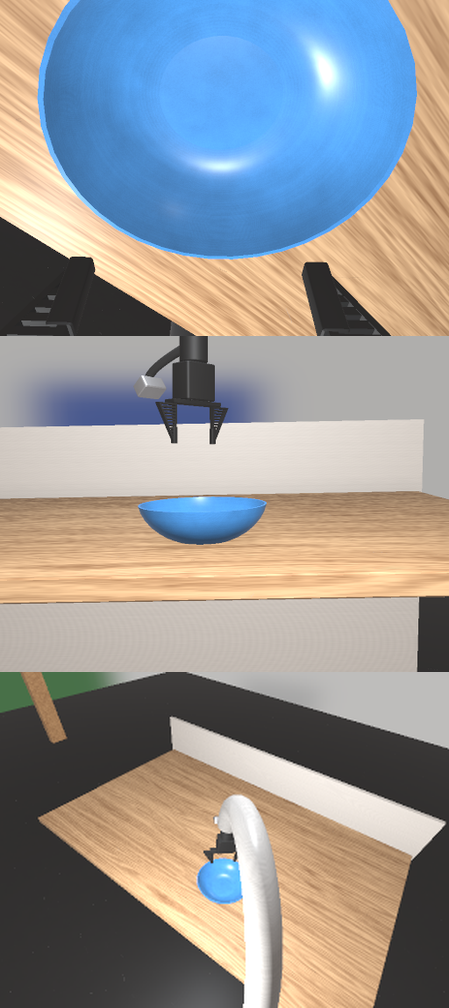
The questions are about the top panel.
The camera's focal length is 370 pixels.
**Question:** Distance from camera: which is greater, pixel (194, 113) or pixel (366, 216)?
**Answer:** pixel (366, 216)

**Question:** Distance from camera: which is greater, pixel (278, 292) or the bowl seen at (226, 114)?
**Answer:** pixel (278, 292)

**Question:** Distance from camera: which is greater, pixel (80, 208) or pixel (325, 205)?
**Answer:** pixel (80, 208)

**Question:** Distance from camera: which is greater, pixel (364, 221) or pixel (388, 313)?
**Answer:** pixel (388, 313)

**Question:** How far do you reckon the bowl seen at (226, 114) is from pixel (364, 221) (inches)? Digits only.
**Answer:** 6.0

